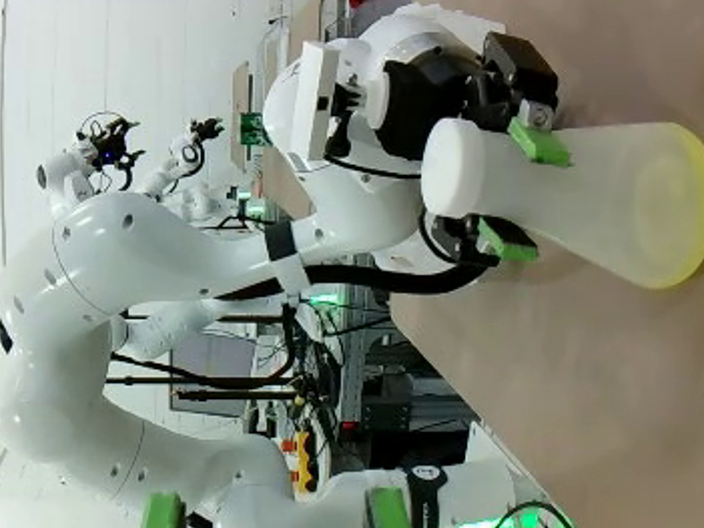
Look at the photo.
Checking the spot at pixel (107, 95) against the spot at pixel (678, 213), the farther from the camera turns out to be the spot at pixel (107, 95).
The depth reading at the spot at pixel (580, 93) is 56 centimetres.
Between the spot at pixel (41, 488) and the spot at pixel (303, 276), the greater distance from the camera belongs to the spot at pixel (41, 488).
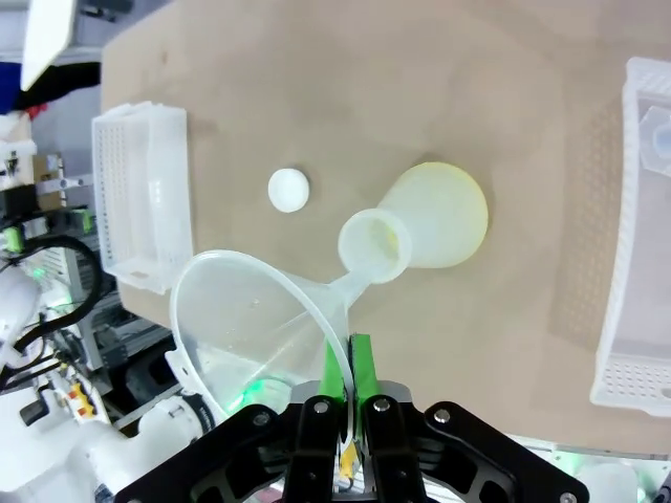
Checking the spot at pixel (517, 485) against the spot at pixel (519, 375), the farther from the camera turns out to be the spot at pixel (519, 375).
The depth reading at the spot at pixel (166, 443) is 61 centimetres.
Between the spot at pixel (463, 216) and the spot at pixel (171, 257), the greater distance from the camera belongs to the spot at pixel (171, 257).
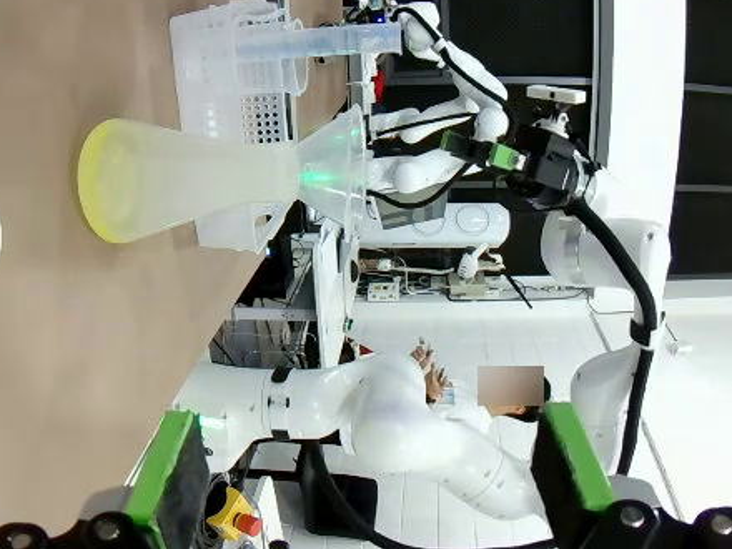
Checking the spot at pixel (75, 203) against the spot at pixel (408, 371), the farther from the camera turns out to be the spot at pixel (408, 371).
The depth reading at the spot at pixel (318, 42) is 61 centimetres.
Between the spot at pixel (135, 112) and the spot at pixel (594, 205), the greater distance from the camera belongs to the spot at pixel (594, 205).
